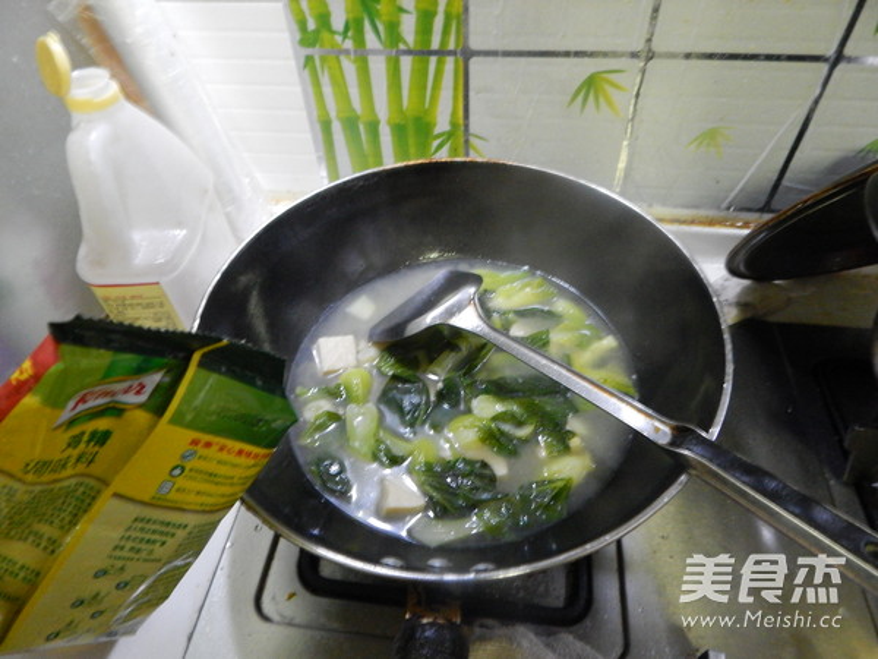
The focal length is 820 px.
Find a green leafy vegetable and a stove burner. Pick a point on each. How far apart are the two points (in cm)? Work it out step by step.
Green leafy vegetable: pixel (524, 508), depth: about 50.1 cm
Stove burner: pixel (473, 598), depth: about 47.4 cm
Offset in the image plane: about 5.6 cm
Depth offset = 50.1 - 47.4 = 2.7 cm
Straight-line distance = sqrt(offset in the image plane^2 + depth offset^2) = sqrt(5.6^2 + 2.7^2) = 6.2 cm
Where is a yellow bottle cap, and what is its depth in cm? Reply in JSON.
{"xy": [73, 82], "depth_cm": 52.0}
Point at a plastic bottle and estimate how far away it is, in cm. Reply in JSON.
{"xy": [136, 199], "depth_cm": 56.6}
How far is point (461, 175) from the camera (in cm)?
58.9
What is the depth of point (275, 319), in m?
0.568
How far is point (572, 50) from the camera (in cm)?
57.9
